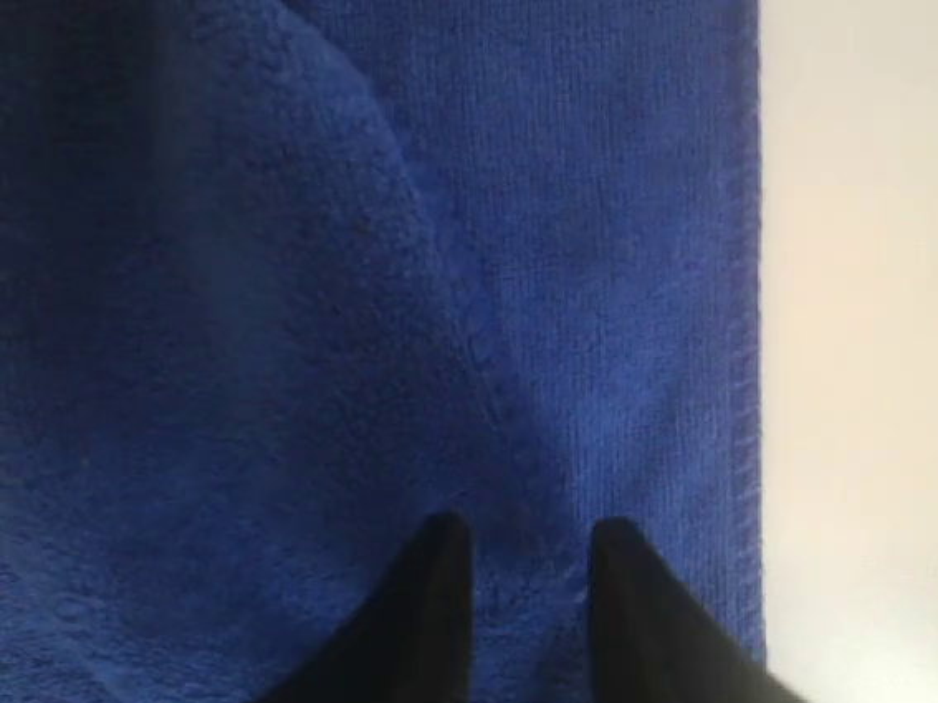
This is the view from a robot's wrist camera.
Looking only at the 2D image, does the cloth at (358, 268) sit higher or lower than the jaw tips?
Higher
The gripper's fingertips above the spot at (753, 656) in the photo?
Yes
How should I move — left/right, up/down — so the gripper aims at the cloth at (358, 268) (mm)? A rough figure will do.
Left: 24 millimeters; up: 44 millimeters
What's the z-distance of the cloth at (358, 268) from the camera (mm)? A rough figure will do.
Approx. 117 millimeters
